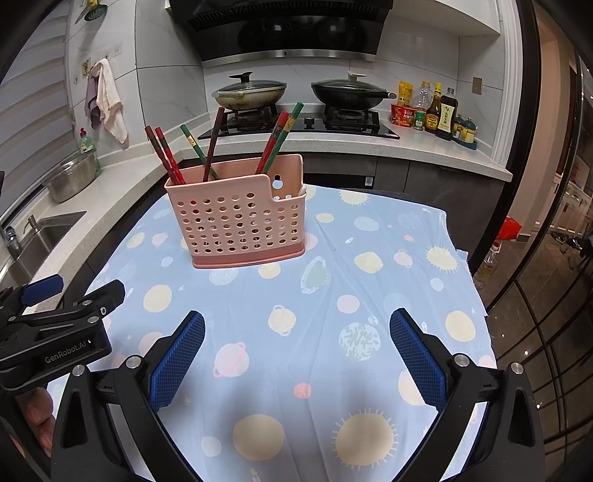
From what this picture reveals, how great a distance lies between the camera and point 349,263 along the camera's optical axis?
0.35 m

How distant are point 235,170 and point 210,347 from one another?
24.2cm

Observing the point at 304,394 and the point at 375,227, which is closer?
the point at 304,394

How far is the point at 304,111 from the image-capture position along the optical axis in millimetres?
1061

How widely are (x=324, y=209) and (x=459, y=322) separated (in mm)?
327

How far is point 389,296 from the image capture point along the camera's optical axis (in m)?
0.30

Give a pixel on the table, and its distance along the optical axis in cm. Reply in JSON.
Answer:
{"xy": [389, 297], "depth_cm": 30.1}

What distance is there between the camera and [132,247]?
1.222ft

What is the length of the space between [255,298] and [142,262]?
9.17 inches

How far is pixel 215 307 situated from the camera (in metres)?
0.29

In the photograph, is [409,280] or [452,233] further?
[452,233]

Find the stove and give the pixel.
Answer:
(300, 123)

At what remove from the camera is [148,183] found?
0.53 metres

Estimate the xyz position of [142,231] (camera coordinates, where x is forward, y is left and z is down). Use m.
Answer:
(0.408, 0.330, -0.038)

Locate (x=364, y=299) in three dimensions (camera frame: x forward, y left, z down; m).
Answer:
(0.300, -0.090, 0.069)

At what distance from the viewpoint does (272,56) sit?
837mm

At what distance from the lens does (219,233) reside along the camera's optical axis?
0.31 m

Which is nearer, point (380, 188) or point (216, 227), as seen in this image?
point (216, 227)

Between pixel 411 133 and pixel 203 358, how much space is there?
107.2 centimetres
